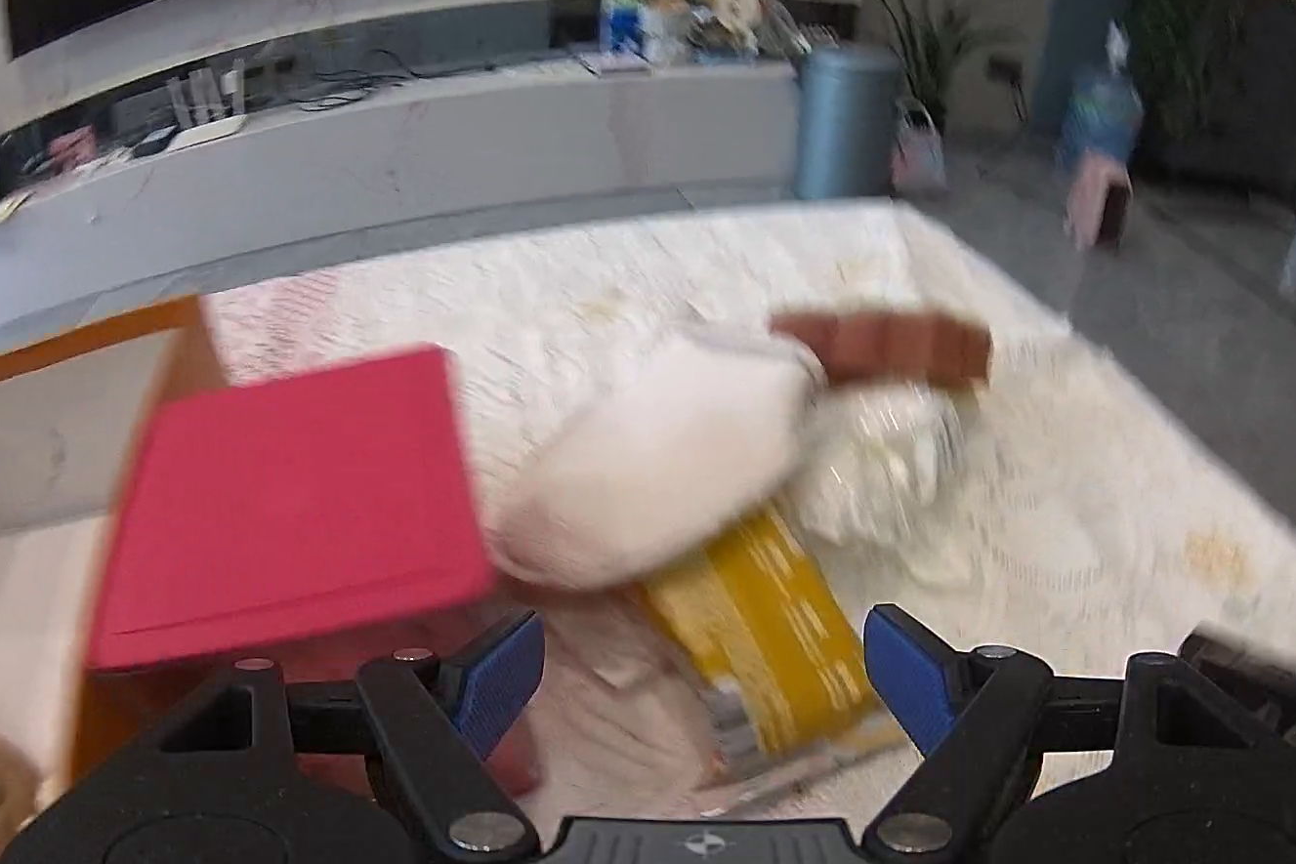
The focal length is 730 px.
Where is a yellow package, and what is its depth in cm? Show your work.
Location: (765, 635)
Opposite edges: (711, 541), (810, 749)
Size in pixels = √((810 - 711)² + (749 - 541)²) = 230 px
Actual size ≈ 7.7 cm
Depth = focal length × actual size / size in pixels = 730 × 7.7 / 230 = 24.4 cm
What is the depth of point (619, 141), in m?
1.55
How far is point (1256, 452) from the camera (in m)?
1.02
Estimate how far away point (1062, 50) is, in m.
1.92
